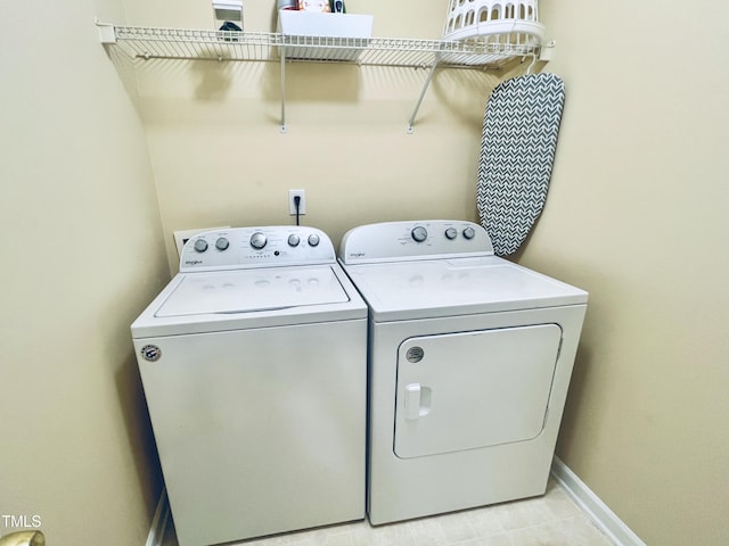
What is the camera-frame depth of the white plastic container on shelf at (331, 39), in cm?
132.6
